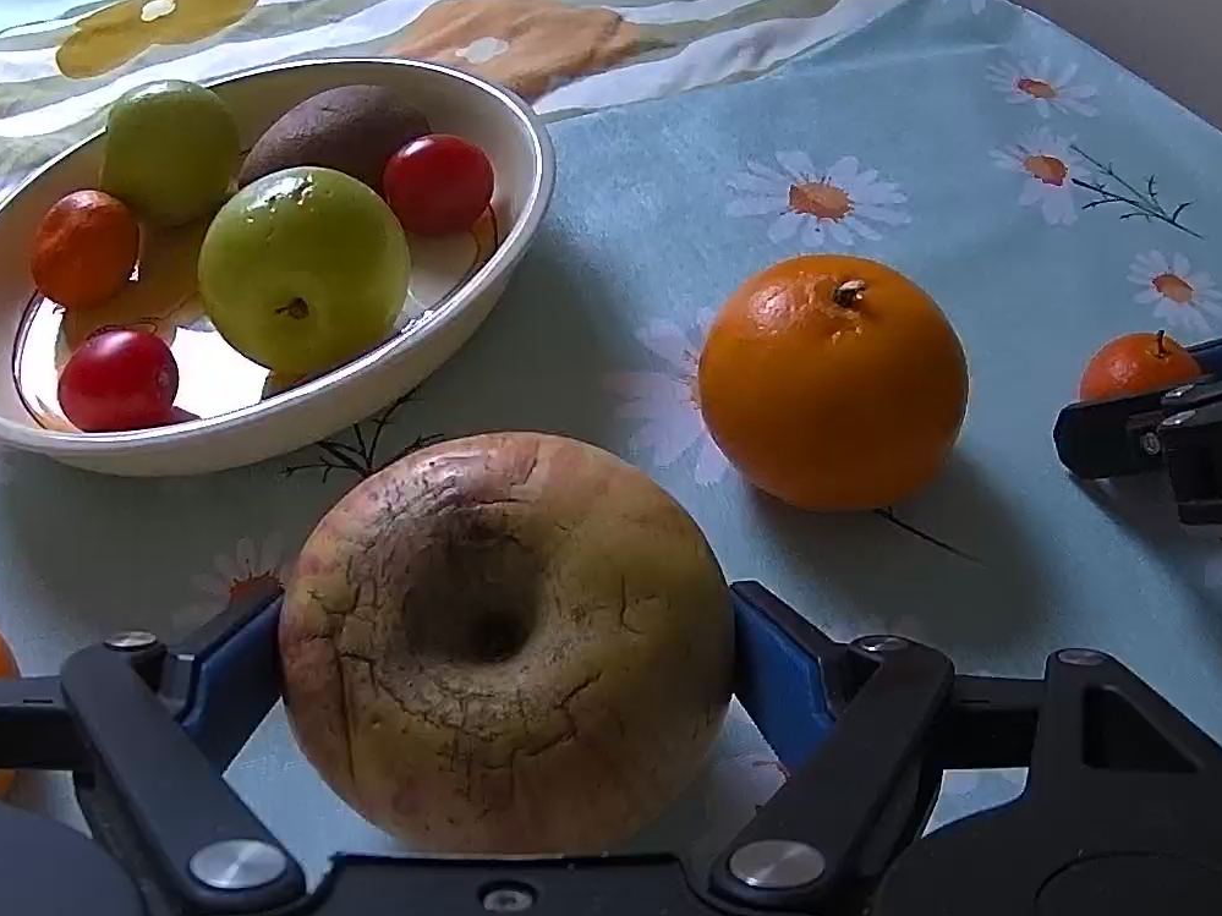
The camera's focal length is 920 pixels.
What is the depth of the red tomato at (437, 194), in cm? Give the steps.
Real size: about 3.1 cm
Edge pixels: (437, 135), (437, 235)
Size in pixels = 235 - 135 = 100 px
Distance = focal length * real size / size in pixels = 920 * 3.1 / 100 = 28.5 cm
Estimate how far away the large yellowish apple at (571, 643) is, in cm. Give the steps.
Real size: about 6.4 cm
Edge pixels: (279, 643), (732, 643)
Size in pixels = 732 - 279 = 453 px
Distance = focal length * real size / size in pixels = 920 * 6.4 / 453 = 13.0 cm
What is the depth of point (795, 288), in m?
0.18
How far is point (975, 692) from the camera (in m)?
0.09
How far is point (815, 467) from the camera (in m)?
0.18
